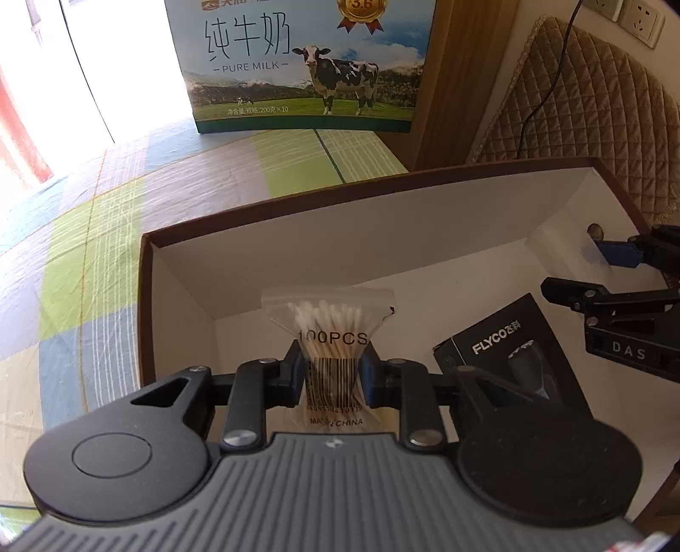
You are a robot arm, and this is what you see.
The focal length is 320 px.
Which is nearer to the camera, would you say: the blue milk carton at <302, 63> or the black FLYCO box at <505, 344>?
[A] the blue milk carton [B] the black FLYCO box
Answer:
B
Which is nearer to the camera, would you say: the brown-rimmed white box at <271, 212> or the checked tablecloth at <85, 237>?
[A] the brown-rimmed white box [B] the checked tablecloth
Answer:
A
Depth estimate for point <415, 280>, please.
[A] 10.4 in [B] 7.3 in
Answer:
A
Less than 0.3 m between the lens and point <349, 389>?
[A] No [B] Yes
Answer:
B
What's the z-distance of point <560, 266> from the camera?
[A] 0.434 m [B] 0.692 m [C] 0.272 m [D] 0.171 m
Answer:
C
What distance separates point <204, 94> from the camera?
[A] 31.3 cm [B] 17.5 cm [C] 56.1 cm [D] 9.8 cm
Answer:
A
